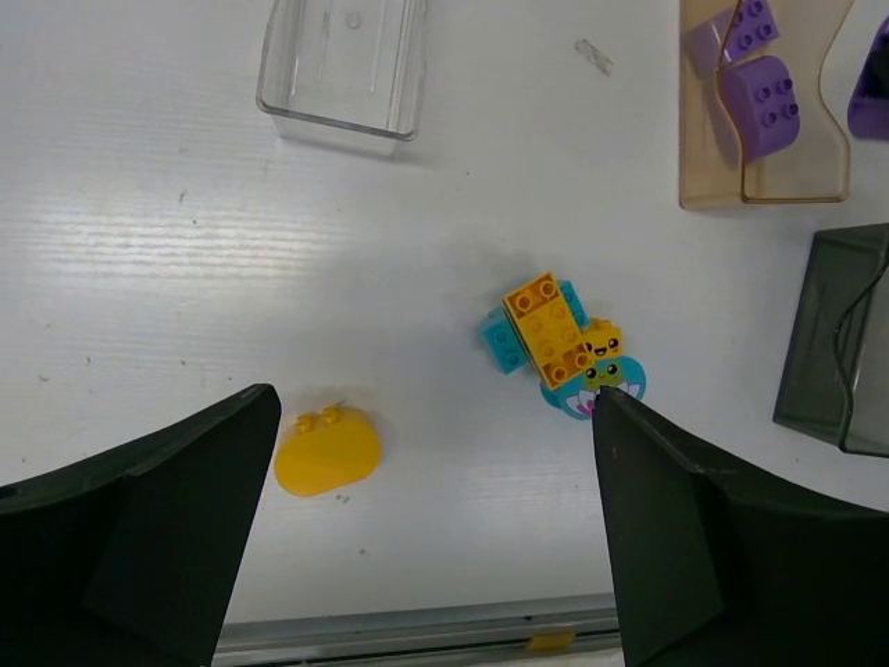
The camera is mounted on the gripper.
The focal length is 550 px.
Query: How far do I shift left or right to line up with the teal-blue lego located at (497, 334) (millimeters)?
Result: Right by 37 mm.
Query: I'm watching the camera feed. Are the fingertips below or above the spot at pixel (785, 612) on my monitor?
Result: Above.
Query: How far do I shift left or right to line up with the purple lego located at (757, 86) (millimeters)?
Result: Right by 209 mm.
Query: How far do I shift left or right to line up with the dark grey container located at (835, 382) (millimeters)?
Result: Right by 283 mm.
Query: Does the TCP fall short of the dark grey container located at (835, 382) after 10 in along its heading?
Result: No.
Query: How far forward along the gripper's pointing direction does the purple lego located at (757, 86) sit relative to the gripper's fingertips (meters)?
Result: Roughly 0.271 m.
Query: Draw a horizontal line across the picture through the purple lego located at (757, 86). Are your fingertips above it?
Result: No.
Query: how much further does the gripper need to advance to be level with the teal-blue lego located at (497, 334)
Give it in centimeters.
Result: Roughly 12.9 cm.
